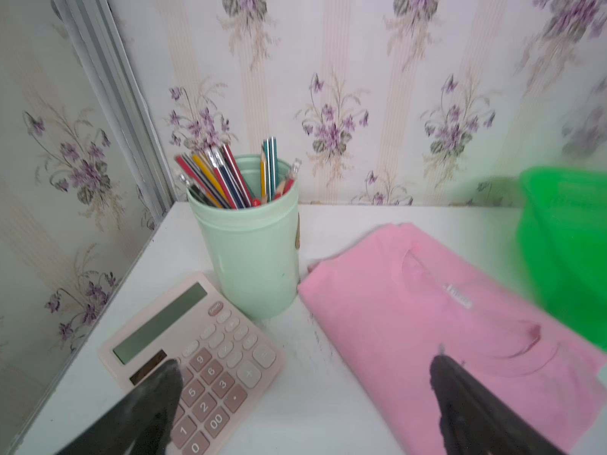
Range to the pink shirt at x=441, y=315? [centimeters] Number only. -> 30.5
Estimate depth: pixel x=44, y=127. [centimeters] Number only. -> 30.2
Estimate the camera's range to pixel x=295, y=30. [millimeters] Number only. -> 343
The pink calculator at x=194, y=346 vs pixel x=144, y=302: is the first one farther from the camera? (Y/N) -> N
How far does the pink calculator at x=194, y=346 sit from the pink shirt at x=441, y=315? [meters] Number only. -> 0.282
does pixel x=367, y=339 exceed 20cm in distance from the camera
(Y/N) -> Y
